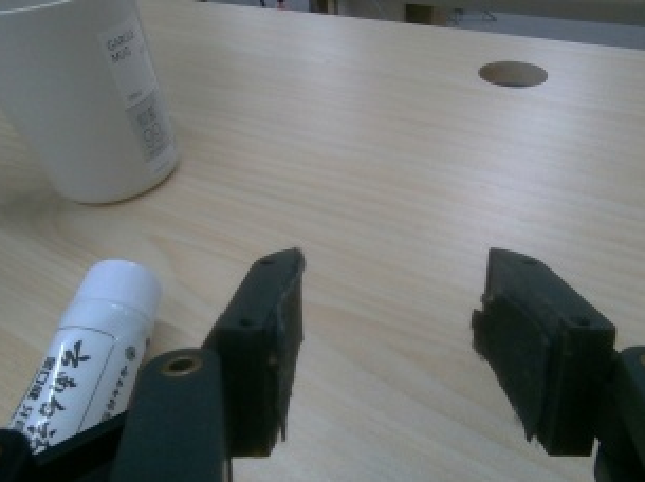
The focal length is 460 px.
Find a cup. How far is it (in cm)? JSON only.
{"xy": [56, 51], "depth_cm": 19.1}
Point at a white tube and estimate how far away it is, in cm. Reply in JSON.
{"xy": [81, 385], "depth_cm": 12.9}
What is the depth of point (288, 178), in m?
0.257
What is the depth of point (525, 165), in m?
0.254
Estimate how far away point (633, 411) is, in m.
0.060
